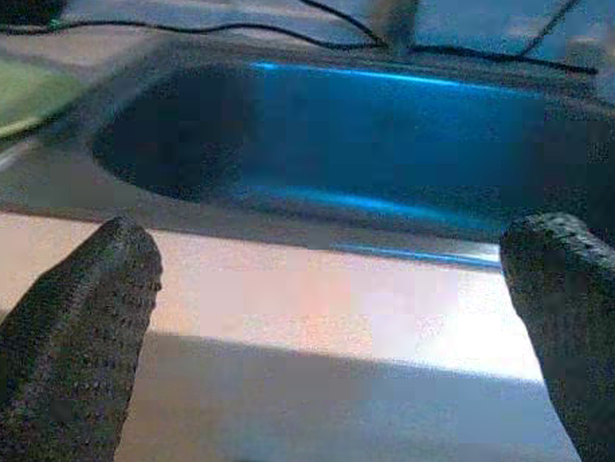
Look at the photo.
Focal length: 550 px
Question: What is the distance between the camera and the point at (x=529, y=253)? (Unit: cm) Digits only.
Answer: 9.4

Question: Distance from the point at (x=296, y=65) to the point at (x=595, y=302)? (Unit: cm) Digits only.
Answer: 53.7

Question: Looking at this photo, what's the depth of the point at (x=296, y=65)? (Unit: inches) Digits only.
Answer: 22.7

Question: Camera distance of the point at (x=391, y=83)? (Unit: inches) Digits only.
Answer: 22.8

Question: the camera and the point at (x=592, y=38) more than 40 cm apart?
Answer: yes

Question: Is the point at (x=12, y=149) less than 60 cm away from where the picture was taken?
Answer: yes

